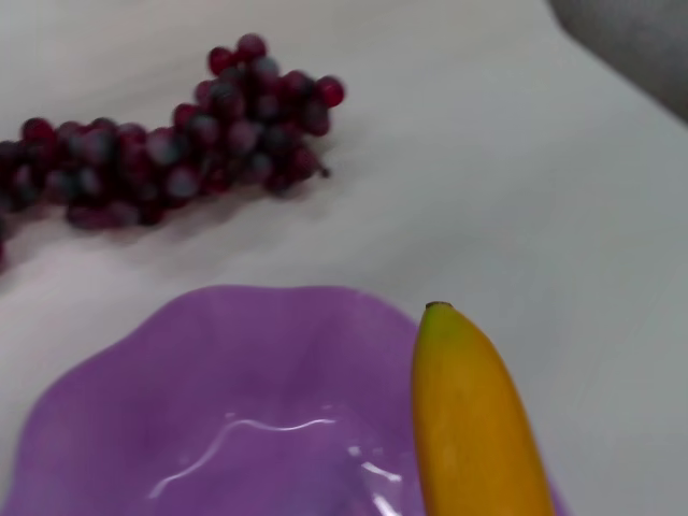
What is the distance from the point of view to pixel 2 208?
13.30 inches

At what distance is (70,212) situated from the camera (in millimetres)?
343

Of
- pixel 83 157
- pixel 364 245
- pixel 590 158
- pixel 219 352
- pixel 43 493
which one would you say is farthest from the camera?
pixel 590 158

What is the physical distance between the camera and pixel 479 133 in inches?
17.36

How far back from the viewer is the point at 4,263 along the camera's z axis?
33.5 centimetres

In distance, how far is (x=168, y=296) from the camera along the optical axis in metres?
0.337

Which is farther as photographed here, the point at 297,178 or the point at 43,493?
the point at 297,178

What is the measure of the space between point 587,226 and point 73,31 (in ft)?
1.186

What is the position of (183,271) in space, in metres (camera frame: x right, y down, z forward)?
(-0.089, 0.006, 0.346)

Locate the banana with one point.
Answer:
[473,429]

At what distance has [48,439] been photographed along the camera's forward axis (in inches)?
9.55

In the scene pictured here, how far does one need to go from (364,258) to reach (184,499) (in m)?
0.157

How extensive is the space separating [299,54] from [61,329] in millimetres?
251

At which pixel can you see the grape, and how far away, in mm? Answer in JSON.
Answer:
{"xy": [161, 152], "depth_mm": 319}

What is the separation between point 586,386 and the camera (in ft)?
1.121

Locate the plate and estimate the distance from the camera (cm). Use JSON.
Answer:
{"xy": [161, 410], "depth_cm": 27.9}

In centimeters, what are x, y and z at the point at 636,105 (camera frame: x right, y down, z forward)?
(20.9, -11.3, 48.1)

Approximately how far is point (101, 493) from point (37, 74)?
282 mm

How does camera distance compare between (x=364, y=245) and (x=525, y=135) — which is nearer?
(x=364, y=245)

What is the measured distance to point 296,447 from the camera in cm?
29.8
